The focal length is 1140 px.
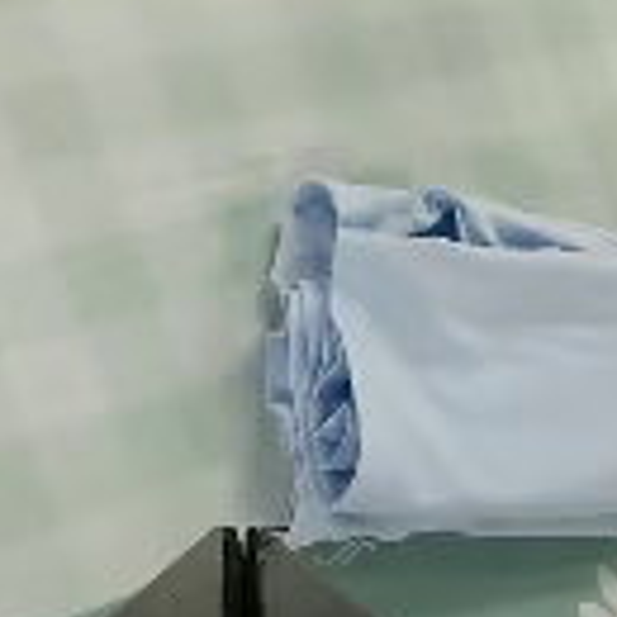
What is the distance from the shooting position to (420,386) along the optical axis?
493 millimetres

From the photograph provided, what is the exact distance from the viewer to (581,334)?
20.50 inches

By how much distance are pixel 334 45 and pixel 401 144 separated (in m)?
0.062

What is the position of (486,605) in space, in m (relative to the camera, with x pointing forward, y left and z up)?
(0.551, -0.087, -0.145)

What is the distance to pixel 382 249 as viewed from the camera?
495mm

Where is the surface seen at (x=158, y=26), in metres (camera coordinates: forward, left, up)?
(0.561, 0.073, 0.137)

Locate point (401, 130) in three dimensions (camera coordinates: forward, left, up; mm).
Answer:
(604, -48, 92)

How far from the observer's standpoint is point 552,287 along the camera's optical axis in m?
0.511

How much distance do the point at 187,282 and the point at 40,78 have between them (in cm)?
11.5

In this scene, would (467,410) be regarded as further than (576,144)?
No

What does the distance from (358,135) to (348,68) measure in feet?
0.120

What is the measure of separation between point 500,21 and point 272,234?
19.8cm

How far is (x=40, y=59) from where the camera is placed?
0.530m

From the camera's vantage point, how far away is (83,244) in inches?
20.30

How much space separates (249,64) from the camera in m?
0.577

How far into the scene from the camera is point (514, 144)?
2.076 ft

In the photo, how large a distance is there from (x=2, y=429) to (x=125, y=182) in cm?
13.0

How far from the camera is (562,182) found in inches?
25.17

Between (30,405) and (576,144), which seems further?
(576,144)

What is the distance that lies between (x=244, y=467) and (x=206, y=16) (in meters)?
0.224
